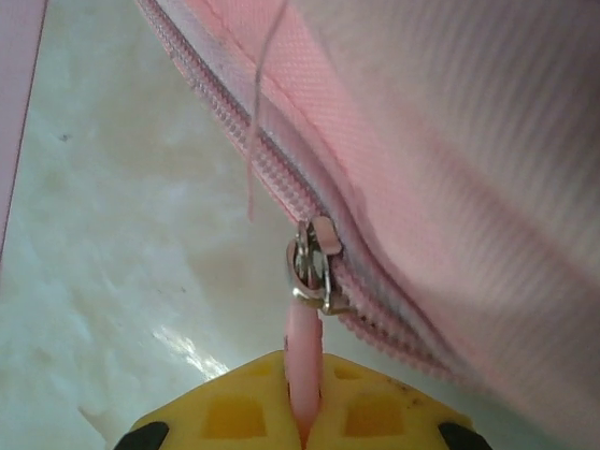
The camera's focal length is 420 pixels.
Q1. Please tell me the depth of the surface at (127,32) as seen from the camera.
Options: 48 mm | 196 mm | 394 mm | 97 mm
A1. 196 mm

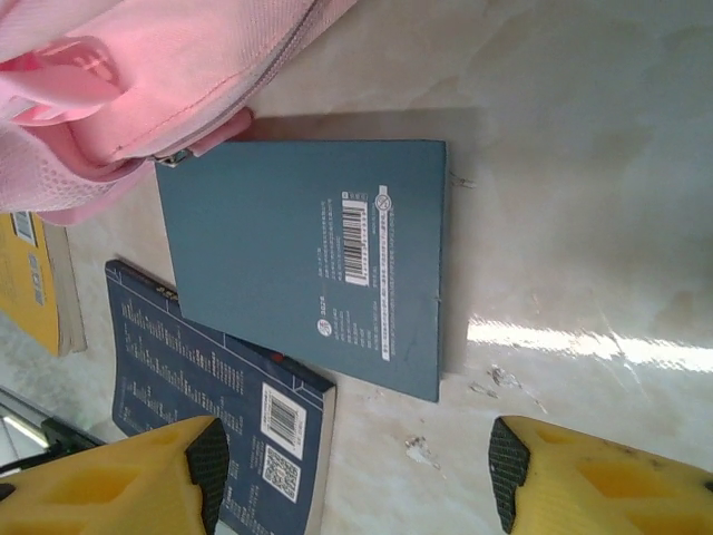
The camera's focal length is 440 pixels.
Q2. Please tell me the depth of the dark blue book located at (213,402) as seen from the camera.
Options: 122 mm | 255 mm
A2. 255 mm

